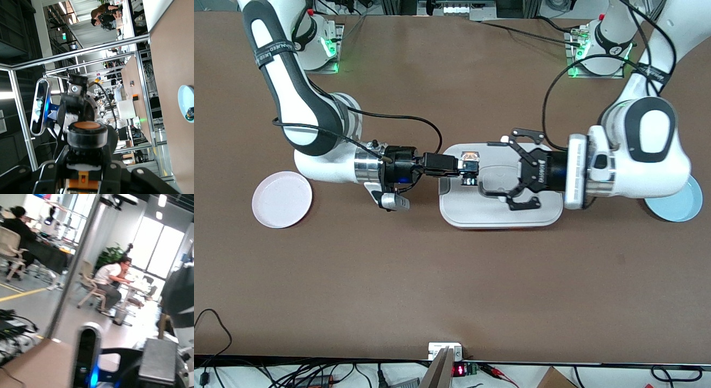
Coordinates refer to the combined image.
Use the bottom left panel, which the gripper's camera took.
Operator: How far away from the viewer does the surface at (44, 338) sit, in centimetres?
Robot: 153.6 cm from the camera.
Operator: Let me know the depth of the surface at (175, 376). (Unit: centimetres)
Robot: 28.7 cm or so.
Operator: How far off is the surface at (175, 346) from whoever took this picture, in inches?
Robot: The surface at (175, 346) sits about 12.9 in away.
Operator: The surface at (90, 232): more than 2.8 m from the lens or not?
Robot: No
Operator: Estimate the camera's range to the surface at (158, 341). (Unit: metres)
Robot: It's roughly 0.335 m from the lens.
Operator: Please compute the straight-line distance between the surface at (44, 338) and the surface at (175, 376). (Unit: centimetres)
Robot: Straight line: 130.1 cm.
